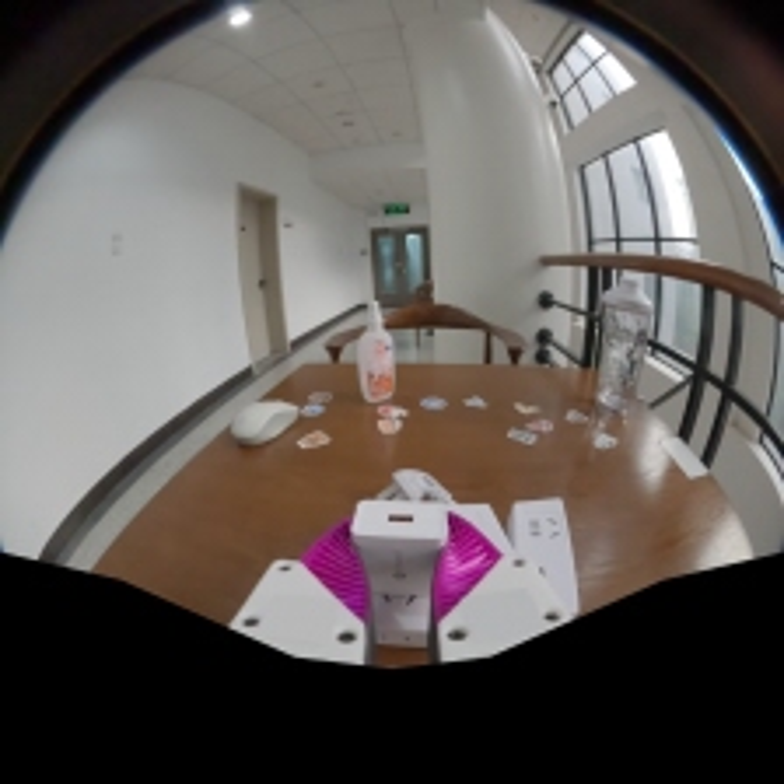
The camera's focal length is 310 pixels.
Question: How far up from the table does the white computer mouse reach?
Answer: Roughly 1.4 in.

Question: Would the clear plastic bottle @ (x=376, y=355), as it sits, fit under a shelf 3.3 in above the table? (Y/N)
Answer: N.

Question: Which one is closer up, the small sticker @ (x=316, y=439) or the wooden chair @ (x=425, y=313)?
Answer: The small sticker.

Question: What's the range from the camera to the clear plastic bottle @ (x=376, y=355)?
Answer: Roughly 17.0 in.

